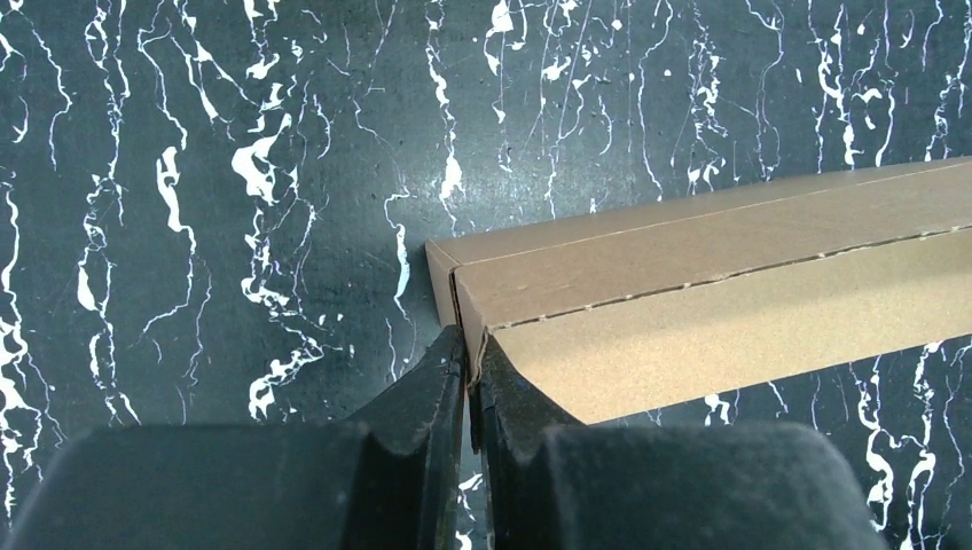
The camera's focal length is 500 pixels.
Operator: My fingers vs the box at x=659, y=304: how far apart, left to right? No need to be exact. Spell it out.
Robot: sixty-two millimetres to the right
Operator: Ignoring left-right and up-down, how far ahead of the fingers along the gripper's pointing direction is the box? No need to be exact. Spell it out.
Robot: fifteen millimetres
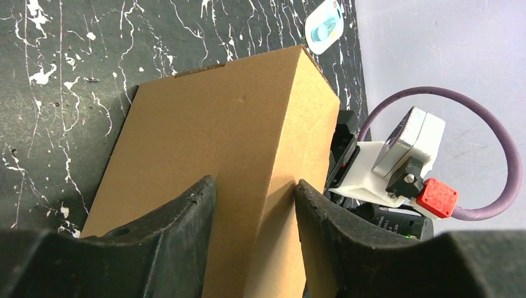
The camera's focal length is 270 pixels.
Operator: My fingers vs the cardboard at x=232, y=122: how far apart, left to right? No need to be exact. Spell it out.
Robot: twelve millimetres to the left
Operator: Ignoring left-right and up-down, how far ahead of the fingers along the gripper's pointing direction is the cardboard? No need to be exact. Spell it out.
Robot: twenty-nine millimetres
